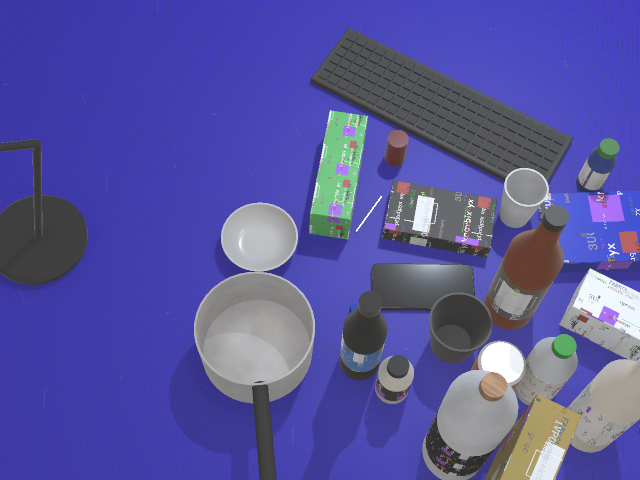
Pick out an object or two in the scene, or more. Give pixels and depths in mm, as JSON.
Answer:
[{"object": "bowl", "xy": [259, 237], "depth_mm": 1490}]

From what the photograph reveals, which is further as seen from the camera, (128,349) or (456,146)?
(456,146)

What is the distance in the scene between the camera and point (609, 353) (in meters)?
1.423

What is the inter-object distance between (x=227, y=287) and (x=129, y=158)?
32.3cm

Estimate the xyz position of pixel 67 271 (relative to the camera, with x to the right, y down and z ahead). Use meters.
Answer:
(-0.387, 0.048, 1.451)

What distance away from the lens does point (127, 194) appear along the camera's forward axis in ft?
4.997

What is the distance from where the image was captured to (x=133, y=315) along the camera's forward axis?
4.696 ft

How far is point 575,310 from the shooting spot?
137.9 cm

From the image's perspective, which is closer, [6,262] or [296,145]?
[6,262]

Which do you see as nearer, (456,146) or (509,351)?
(509,351)

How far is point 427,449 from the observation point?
51.36 inches

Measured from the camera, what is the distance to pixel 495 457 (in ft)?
4.368

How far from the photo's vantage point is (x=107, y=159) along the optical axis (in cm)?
155.1

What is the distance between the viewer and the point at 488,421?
3.624ft

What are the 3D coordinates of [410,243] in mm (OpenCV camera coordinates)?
(143, 6, 1495)

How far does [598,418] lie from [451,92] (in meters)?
0.624

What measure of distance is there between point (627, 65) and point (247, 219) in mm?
728

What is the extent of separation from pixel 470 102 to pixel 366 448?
61.6 cm
